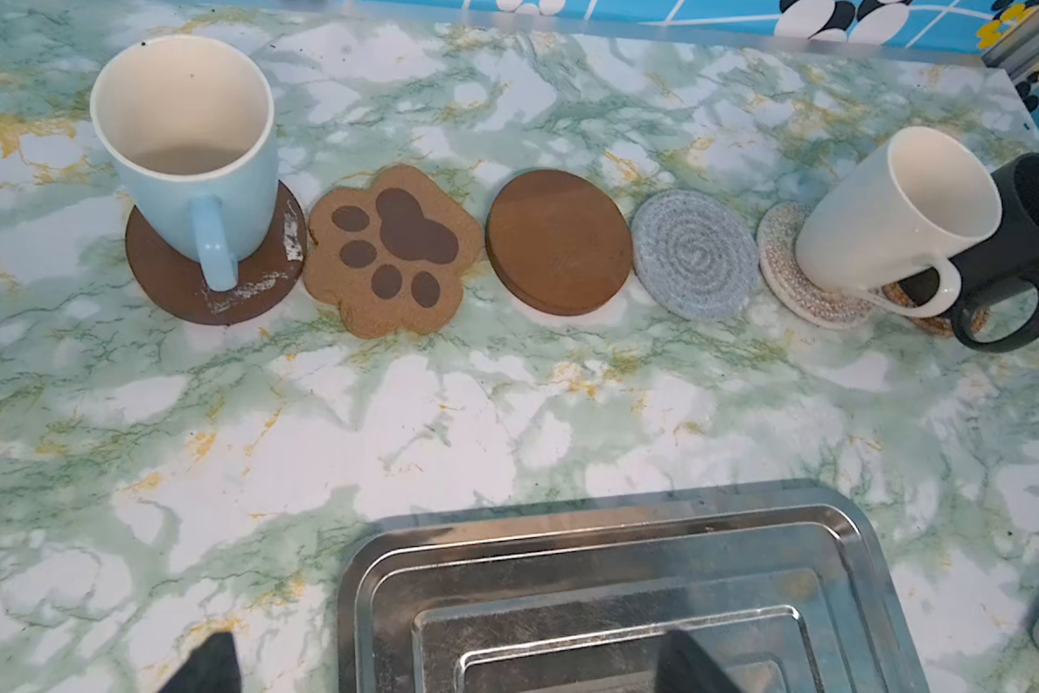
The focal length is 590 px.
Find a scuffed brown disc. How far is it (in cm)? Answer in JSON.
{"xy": [557, 232], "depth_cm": 43.4}
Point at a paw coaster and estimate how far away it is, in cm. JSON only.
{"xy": [400, 242], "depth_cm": 41.3}
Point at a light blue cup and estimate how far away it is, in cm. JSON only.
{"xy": [184, 101], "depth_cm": 32.5}
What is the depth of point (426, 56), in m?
0.488
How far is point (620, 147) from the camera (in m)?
0.489
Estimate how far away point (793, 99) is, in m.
0.551
